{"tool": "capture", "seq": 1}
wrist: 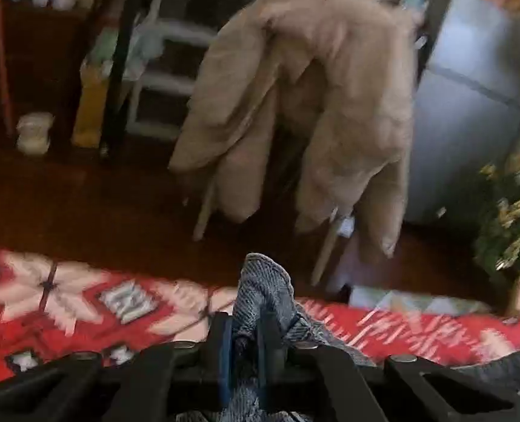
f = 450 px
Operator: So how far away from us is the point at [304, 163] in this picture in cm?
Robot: approx. 108.2 cm
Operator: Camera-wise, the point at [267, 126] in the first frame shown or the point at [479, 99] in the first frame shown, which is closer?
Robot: the point at [267, 126] in the first frame shown
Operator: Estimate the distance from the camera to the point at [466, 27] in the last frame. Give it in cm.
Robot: approx. 132.7 cm
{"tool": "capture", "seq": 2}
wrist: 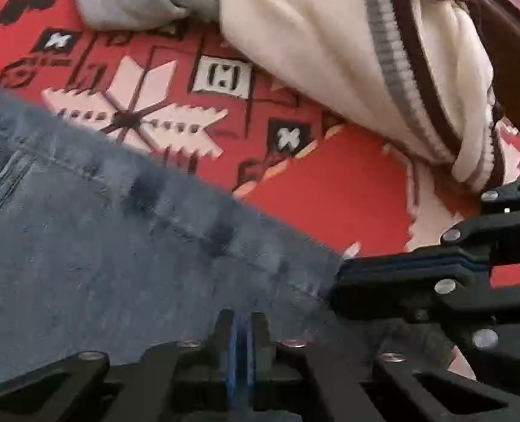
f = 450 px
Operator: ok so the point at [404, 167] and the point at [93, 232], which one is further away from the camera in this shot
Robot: the point at [404, 167]
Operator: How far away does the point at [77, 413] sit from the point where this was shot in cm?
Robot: approx. 6.9 cm
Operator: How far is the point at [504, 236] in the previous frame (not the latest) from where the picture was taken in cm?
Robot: approx. 139.4 cm
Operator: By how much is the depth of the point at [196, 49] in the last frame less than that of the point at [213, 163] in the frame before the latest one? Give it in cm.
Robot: 90.0 cm
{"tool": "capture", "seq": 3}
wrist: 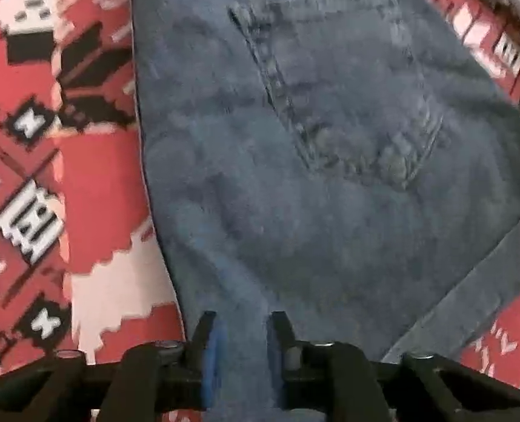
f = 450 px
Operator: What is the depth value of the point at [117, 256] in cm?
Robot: approx. 22.2 cm
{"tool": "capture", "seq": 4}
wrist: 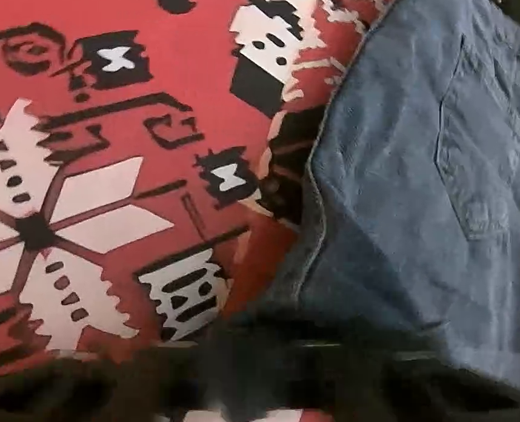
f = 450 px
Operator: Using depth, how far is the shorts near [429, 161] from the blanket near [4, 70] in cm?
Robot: approx. 23.9 cm
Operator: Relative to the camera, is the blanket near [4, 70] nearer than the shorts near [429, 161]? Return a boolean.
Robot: true
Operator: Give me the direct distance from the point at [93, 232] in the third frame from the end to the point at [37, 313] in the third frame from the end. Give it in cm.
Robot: approx. 4.0 cm
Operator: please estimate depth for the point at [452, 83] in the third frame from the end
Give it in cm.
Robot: approx. 22.7 cm
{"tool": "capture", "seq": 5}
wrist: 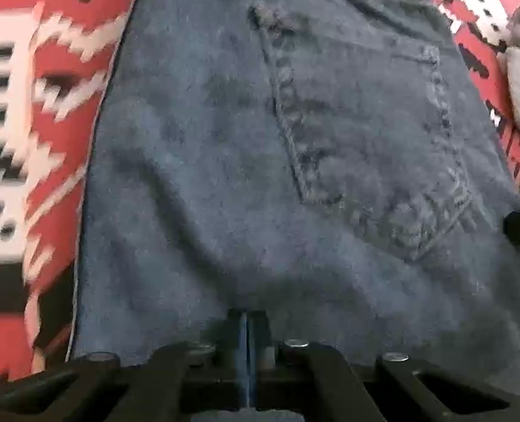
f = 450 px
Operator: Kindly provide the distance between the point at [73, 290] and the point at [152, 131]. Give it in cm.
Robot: approx. 6.8 cm
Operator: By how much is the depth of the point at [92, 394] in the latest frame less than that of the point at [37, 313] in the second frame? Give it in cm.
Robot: 6.9 cm
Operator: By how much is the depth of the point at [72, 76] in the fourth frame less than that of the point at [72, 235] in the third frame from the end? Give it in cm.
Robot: 5.9 cm
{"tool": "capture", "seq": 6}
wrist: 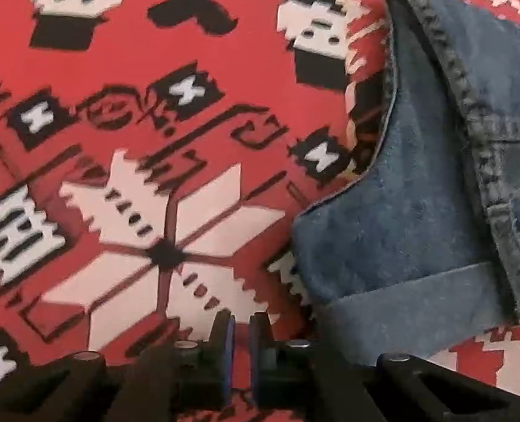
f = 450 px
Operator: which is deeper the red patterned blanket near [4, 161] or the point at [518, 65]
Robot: the point at [518, 65]
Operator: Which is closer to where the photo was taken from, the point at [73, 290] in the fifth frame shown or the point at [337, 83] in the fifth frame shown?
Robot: the point at [73, 290] in the fifth frame shown
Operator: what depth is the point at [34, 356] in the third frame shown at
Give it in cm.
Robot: approx. 20.1 cm
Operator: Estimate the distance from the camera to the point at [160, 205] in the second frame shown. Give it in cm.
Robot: approx. 18.3 cm
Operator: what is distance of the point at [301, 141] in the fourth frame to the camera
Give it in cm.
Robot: approx. 22.5 cm
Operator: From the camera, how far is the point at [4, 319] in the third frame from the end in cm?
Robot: approx. 13.6 cm
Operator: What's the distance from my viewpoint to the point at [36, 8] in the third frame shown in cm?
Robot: approx. 22.7 cm
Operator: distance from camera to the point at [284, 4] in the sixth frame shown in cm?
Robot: approx. 22.6 cm
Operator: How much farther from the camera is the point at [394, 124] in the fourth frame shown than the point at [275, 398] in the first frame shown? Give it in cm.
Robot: 14.9 cm
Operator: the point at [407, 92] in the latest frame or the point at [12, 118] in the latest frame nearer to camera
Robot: the point at [12, 118] in the latest frame
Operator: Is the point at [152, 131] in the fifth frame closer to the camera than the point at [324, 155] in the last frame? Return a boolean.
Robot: true
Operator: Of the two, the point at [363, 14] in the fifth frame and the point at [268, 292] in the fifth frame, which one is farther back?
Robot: the point at [363, 14] in the fifth frame
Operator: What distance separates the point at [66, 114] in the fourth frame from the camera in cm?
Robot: approx. 15.6 cm
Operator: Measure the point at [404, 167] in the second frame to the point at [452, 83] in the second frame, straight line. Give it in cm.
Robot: approx. 5.7 cm
